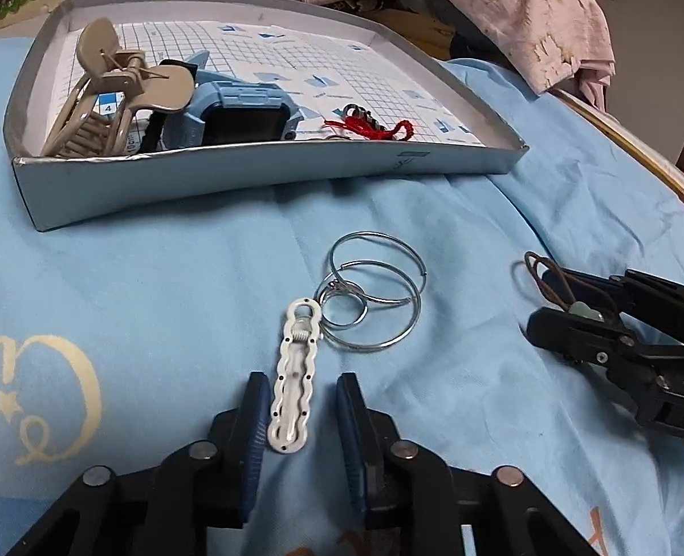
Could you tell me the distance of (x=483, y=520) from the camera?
0.200ft

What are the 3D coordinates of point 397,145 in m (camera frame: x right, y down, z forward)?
(0.028, -0.065, 0.162)

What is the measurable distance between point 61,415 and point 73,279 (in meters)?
0.04

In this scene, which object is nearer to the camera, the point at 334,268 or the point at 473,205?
the point at 334,268

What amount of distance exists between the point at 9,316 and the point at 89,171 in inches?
2.07

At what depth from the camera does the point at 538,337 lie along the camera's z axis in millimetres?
141

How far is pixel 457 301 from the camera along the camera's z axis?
0.449 feet

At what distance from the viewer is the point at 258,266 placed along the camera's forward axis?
0.406 feet

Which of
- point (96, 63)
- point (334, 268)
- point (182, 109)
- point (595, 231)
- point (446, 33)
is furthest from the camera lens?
point (446, 33)

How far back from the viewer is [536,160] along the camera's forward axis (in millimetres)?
288

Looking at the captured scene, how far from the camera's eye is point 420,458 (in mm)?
74

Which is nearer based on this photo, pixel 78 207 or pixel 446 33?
pixel 78 207

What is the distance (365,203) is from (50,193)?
0.14m

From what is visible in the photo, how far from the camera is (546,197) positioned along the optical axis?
23.3 centimetres

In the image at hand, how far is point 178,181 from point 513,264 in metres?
0.16

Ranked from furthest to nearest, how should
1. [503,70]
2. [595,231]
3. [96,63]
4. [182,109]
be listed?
[503,70] → [595,231] → [182,109] → [96,63]

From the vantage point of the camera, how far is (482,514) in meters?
0.06

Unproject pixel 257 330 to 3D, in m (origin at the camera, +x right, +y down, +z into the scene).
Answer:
(-0.027, 0.017, 0.108)

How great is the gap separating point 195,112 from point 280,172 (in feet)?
0.15

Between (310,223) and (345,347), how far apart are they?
58mm

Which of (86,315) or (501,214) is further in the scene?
(501,214)

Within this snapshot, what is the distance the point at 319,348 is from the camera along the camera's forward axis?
0.12 metres

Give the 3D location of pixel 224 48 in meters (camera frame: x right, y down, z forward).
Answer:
(-0.083, -0.178, 0.216)
